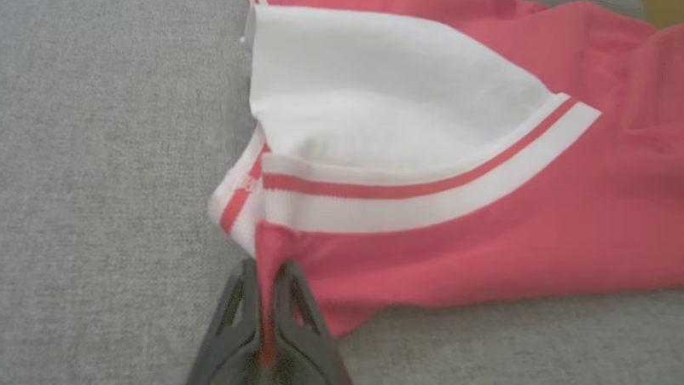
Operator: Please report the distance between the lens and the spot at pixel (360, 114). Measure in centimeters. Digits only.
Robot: 14.9
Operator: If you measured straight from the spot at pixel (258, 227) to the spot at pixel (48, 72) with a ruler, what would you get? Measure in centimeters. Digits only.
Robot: 11.4
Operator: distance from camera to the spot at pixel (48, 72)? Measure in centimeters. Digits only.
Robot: 14.4
